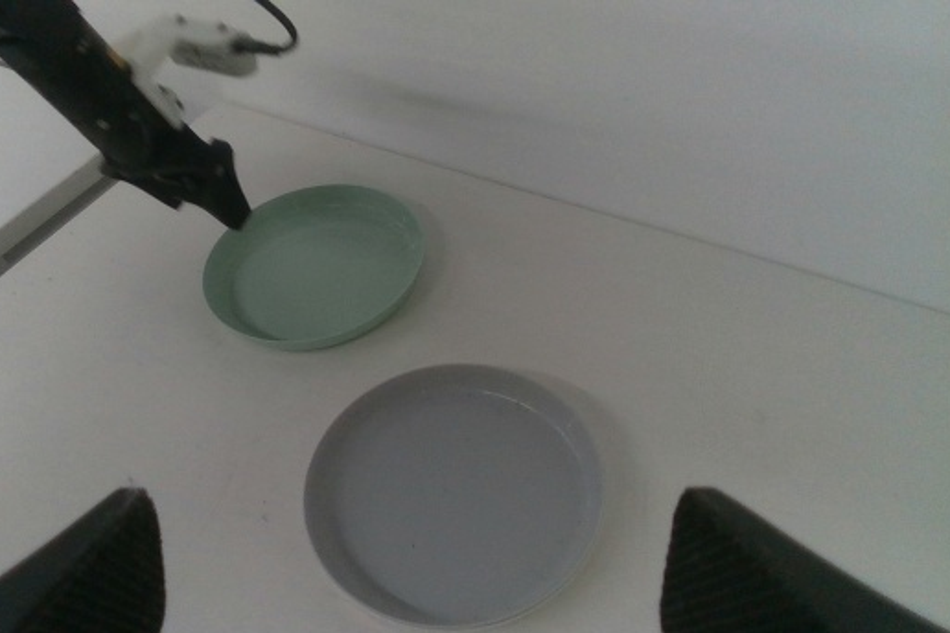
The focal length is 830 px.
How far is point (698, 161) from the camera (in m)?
0.598
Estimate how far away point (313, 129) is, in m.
0.842
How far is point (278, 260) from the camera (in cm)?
70.7
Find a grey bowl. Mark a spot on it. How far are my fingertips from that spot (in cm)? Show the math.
Where the fingertips would meet: at (409, 559), depth ≈ 11.9 cm
Grey bowl: at (453, 495), depth ≈ 52.2 cm
Ahead = object depth − fingertip depth = 52.2 − 11.9 = 40.3 cm
Right of the fingertips ≈ 5.3 cm
Down from the fingertips ≈ 6.9 cm
Distance = √(ahead² + right² + down²) = √(40.3² + 5.3² + 6.9²) = 41.2 cm
